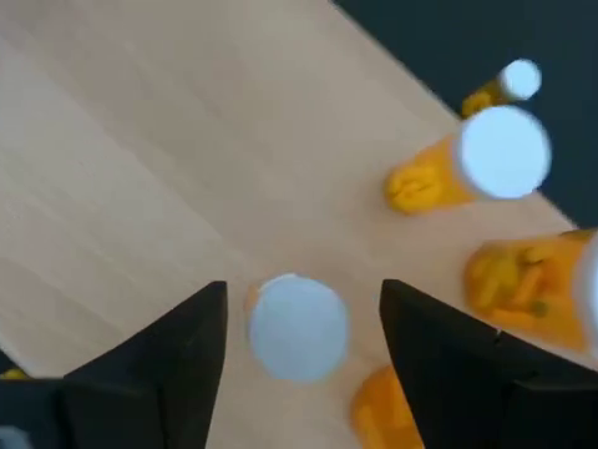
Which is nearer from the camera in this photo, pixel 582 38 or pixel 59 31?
pixel 59 31

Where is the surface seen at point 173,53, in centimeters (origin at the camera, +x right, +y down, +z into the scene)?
(-5.2, -7.1, 16.4)

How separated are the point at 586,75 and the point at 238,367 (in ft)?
0.685

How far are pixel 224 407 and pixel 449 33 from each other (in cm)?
19.0

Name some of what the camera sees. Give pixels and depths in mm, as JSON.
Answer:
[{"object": "orange bottle", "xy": [297, 327], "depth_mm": 103}]

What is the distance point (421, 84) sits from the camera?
0.604 ft

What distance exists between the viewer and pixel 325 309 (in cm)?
10.4

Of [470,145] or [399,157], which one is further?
[399,157]

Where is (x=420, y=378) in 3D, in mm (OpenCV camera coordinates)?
(25, 32, 86)

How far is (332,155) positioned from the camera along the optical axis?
173mm

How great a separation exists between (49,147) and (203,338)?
0.397 feet

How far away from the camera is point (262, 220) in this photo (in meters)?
0.165

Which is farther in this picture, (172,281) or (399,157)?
(399,157)

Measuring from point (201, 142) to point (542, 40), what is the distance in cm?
16.8

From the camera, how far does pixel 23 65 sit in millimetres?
152

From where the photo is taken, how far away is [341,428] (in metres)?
0.163

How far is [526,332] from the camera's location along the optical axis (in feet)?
0.506

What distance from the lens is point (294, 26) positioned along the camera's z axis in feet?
0.576
